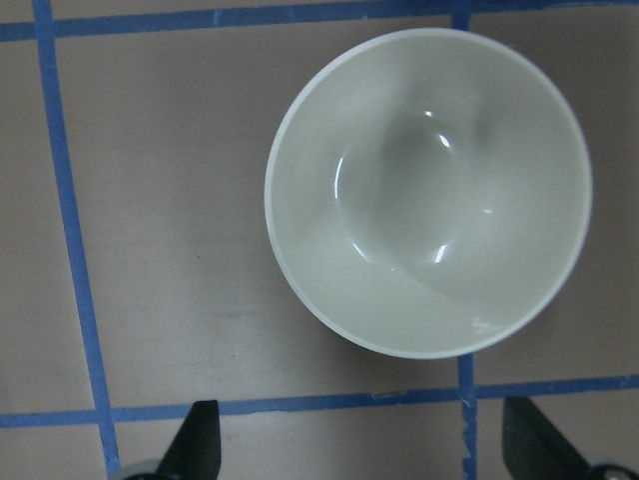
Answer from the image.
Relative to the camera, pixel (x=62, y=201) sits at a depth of two hundred eighty-three millimetres.
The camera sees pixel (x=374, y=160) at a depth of two hundred seventy-nine millimetres.
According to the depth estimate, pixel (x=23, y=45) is two hundred sixty-one millimetres from the camera.
